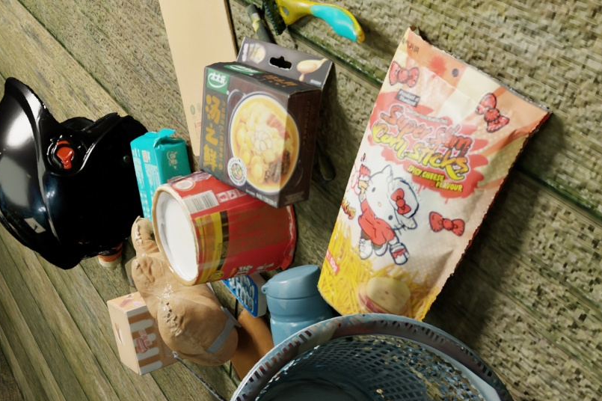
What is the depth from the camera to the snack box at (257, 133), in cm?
62.1
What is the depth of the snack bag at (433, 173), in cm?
50.1
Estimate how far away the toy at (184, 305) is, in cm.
84.3
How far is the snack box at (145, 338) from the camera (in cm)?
94.5
